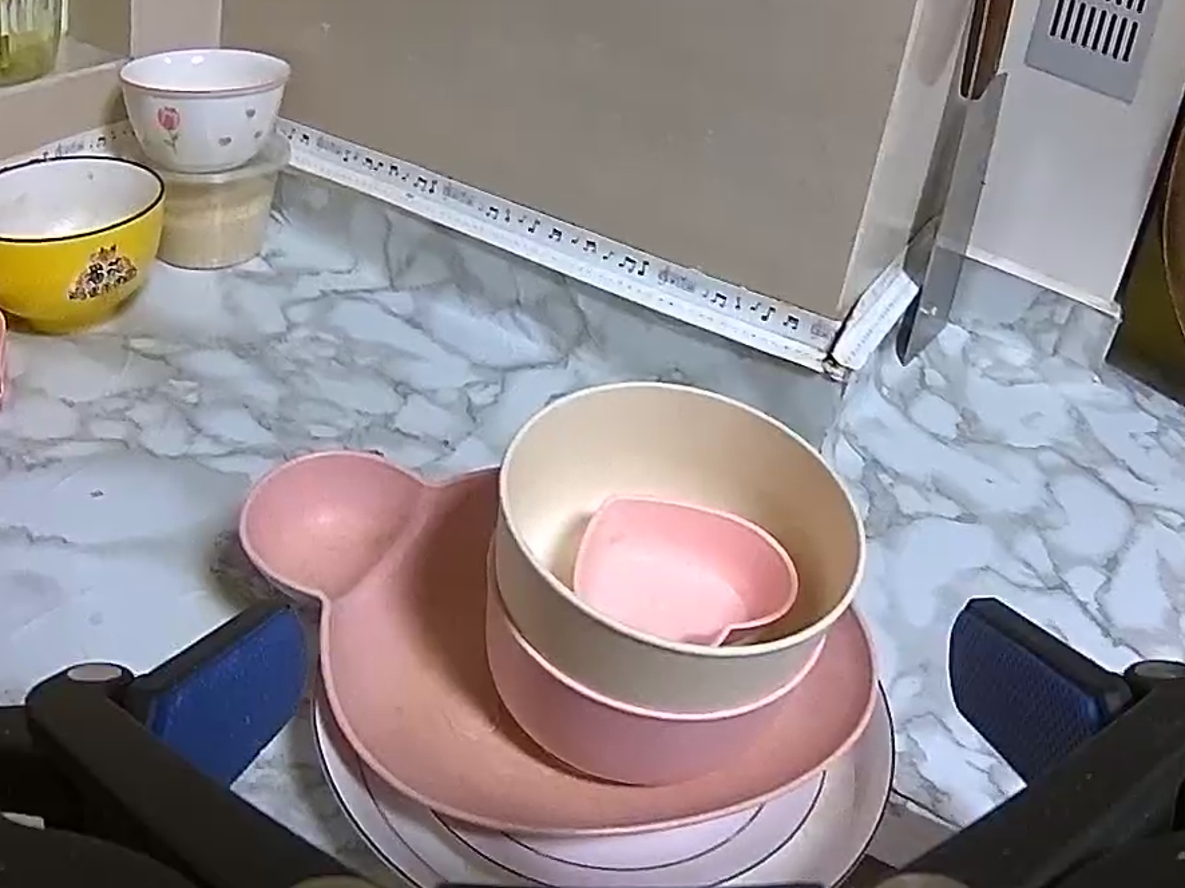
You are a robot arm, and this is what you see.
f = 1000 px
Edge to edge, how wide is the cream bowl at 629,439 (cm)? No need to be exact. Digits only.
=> 11
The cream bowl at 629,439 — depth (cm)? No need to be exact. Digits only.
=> 34
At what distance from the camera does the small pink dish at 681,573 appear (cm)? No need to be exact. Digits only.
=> 33
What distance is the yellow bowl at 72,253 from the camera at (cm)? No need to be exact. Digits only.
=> 47
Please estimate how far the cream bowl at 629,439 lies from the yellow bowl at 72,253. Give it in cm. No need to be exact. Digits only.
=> 33
